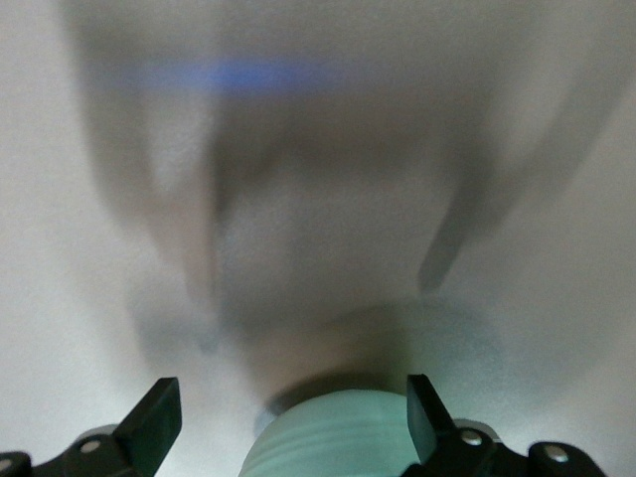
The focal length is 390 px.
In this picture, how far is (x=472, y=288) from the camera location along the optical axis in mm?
171

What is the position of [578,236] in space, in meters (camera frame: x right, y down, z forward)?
(0.106, -0.002, 0.156)

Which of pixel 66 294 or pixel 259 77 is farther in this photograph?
pixel 66 294

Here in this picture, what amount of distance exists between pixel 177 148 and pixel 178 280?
0.059 m

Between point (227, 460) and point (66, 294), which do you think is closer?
point (66, 294)

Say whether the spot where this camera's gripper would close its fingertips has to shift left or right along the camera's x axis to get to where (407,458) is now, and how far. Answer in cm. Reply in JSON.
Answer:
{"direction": "right", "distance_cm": 4.8}

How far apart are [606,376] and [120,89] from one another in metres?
0.289

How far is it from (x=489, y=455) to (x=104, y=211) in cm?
13.8

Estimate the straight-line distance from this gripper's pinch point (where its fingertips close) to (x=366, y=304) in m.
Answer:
0.045

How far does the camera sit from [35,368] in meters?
0.184

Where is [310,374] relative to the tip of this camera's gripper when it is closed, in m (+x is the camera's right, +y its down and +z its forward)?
(0.006, 0.012, 0.041)

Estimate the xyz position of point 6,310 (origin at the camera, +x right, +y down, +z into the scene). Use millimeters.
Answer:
(-130, 29, 158)

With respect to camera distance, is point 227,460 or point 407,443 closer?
point 407,443

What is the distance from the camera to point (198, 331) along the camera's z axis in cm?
17.5

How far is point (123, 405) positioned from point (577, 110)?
249 mm

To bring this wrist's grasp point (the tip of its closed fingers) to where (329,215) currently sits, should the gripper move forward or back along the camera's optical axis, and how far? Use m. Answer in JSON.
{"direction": "back", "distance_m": 0.024}

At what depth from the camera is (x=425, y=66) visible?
11.0cm

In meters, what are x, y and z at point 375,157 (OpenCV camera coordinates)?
(0.018, -0.027, 0.127)

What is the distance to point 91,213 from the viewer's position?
13.2 cm

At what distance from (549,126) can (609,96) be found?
0.019m

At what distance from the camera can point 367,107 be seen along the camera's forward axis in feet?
0.381

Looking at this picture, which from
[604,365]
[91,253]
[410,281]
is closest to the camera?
[91,253]

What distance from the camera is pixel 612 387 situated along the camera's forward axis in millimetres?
239

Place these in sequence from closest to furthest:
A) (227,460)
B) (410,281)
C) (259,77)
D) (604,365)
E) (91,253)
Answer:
(259,77) < (91,253) < (410,281) < (604,365) < (227,460)

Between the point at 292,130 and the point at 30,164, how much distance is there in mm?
83

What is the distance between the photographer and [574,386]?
23.4cm

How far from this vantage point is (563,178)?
13.8 centimetres
